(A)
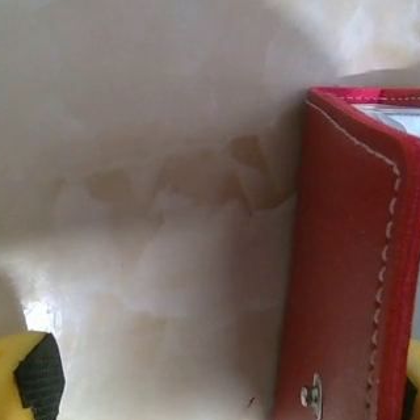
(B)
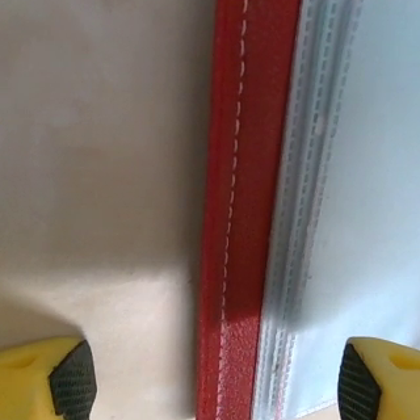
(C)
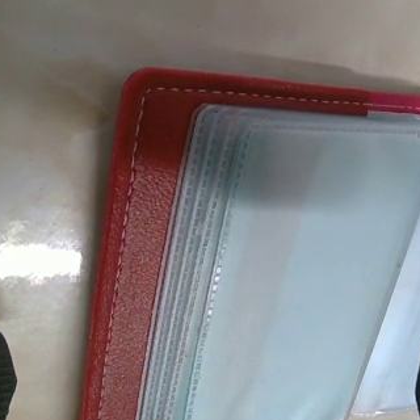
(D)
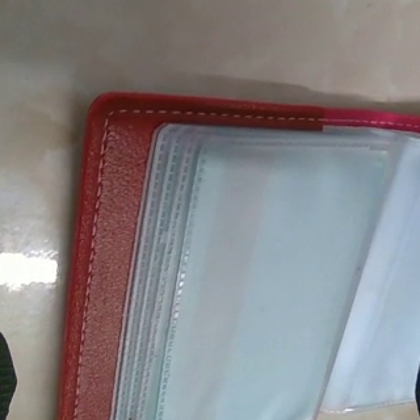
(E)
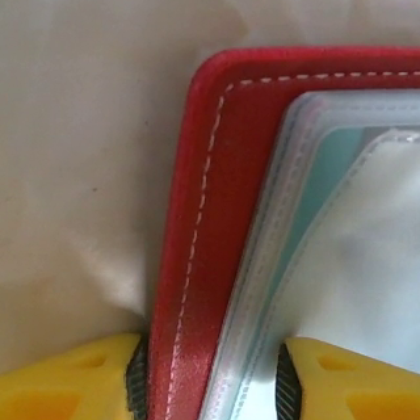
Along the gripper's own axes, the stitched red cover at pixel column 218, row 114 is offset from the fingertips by 0 mm right, 49 mm up and 6 mm back.
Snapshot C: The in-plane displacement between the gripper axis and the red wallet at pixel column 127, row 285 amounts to 18 mm left and 5 mm up.
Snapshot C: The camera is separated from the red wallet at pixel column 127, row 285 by 105 mm.
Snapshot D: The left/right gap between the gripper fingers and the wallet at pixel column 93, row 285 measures 26 mm left.
